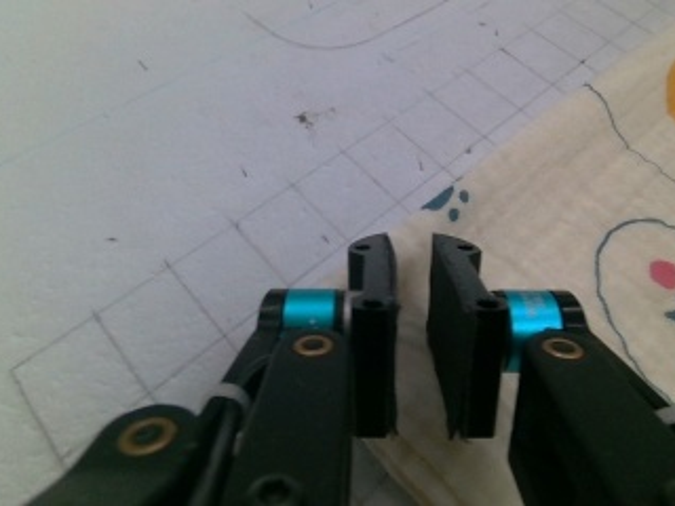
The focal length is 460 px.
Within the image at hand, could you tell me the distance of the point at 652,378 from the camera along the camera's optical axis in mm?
92

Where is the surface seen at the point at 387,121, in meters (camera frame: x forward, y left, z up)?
(0.146, -0.016, 0.042)

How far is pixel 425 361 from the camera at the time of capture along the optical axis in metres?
0.093

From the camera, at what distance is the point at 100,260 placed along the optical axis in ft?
0.392

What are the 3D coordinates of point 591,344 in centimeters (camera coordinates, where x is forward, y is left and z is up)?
(6.7, -3.8, -1.4)

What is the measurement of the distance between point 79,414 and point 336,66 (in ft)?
0.415

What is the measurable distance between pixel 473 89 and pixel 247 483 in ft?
0.478

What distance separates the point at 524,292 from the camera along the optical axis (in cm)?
7.9

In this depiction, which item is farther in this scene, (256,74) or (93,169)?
(256,74)

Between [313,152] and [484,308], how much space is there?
0.272ft

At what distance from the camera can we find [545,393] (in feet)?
0.195

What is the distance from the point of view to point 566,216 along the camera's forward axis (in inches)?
4.56

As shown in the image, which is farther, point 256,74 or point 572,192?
point 256,74

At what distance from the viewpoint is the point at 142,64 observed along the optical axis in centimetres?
15.4

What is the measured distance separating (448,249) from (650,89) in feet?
0.391

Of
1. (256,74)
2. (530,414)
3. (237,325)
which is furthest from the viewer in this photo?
(256,74)

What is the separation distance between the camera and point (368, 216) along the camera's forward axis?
129 millimetres

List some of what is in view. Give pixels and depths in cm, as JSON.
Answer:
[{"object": "folded cloth", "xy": [646, 262], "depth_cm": 10.7}]
